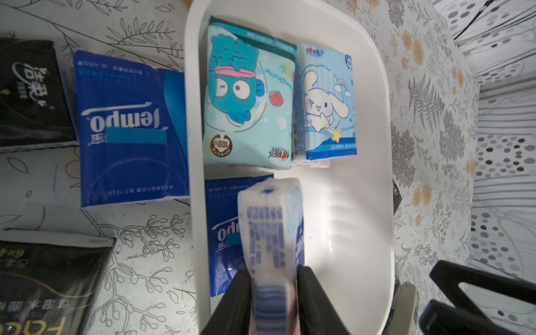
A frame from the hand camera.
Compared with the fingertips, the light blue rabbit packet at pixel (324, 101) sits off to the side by 3.7 cm right.
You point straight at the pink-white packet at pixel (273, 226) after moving 0.1 cm right and 3.4 cm up.
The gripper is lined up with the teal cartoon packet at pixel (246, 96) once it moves 1.3 cm left and 7.5 cm up.
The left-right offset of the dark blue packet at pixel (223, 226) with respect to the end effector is 3.1 cm left.
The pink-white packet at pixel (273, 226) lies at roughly 7.7 cm from the camera.
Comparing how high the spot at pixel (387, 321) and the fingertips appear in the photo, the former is lower.
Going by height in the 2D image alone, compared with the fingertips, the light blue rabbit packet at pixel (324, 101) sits higher.
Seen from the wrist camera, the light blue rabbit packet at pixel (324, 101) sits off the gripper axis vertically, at 6.8 cm up.
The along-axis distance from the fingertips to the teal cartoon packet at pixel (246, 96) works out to 4.5 cm.
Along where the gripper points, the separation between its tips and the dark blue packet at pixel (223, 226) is 3.0 cm.
